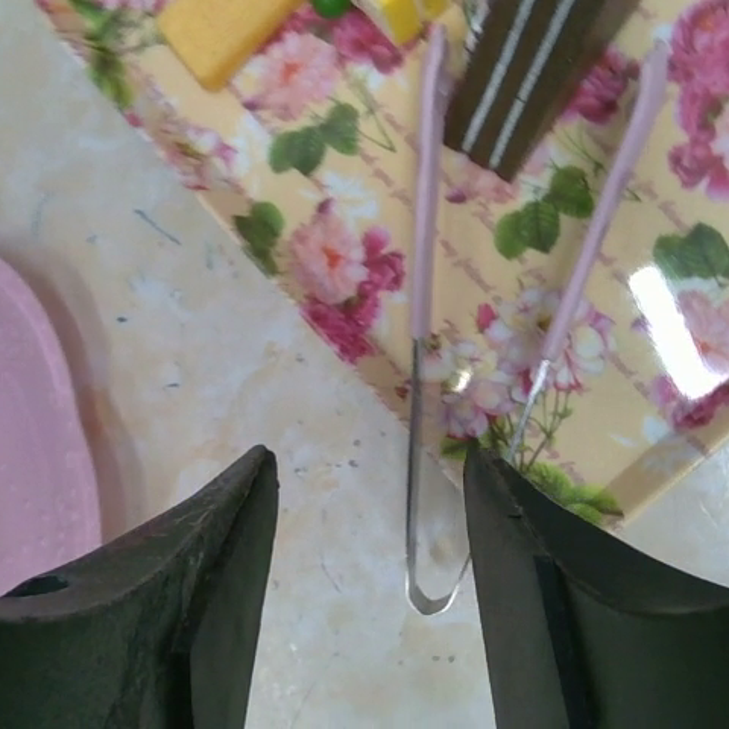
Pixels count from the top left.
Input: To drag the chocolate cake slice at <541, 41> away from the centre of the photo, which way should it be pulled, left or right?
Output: right
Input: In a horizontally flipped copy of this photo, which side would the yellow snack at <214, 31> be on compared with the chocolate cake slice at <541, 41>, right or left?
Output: right
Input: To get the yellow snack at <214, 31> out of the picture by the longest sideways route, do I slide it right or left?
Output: right
